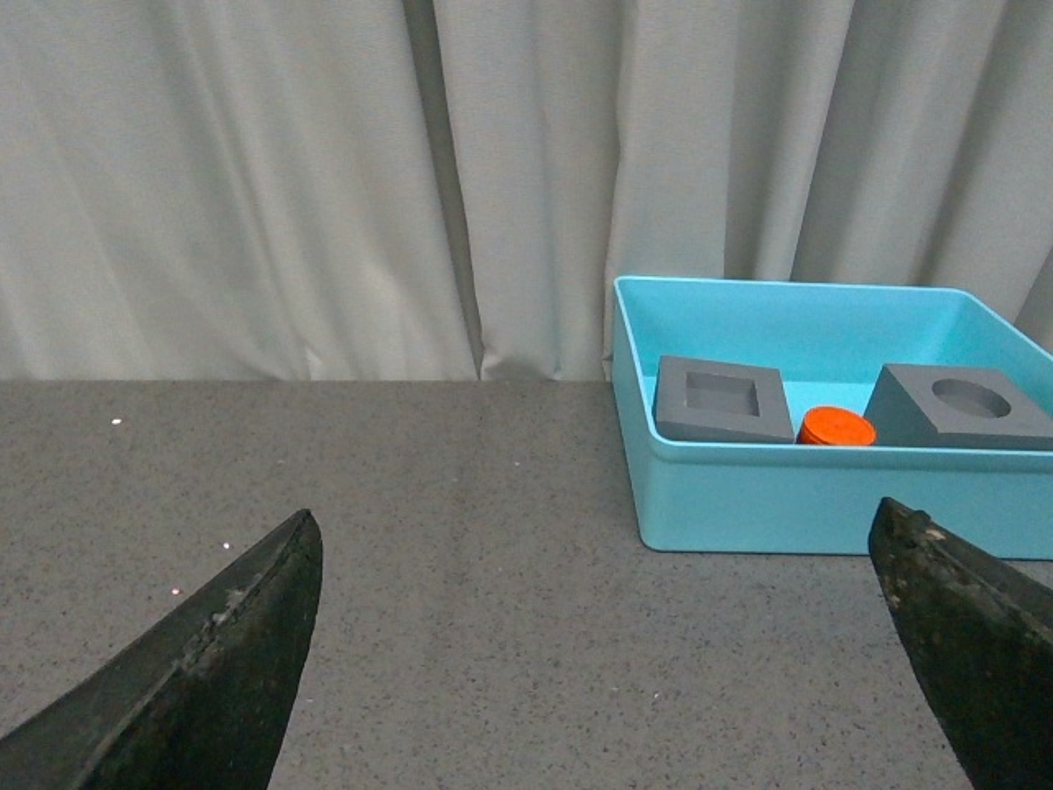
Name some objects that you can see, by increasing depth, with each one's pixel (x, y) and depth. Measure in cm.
1. light blue plastic bin: [969, 491]; 40.7 cm
2. orange cylinder: [828, 423]; 45.8 cm
3. gray block: [909, 405]; 46.3 cm
4. gray block: [695, 400]; 47.0 cm
5. gray curtain: [257, 188]; 52.1 cm

